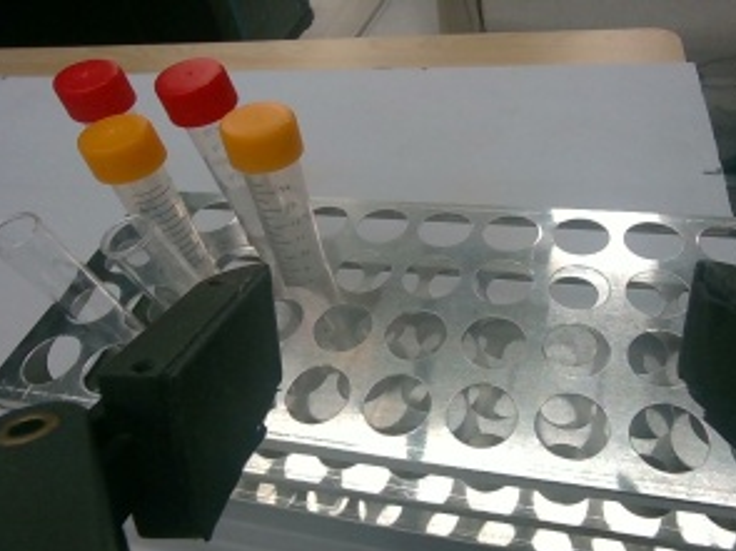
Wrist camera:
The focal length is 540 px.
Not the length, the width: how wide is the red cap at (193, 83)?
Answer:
20 mm.
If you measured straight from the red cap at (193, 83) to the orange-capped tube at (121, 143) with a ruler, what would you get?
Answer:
26 mm.
